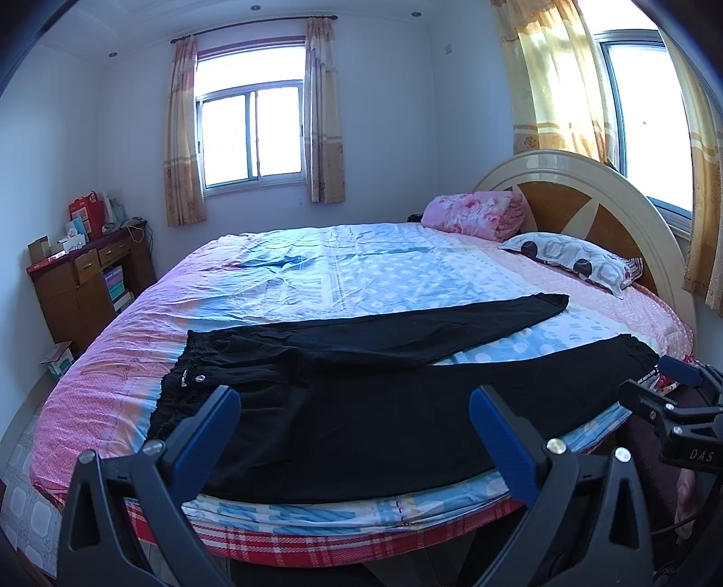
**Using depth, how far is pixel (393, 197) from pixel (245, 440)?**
About 247 cm

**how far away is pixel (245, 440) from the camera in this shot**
About 31 cm

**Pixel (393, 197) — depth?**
About 241 cm

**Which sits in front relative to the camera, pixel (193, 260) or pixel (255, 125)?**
Pixel (193, 260)

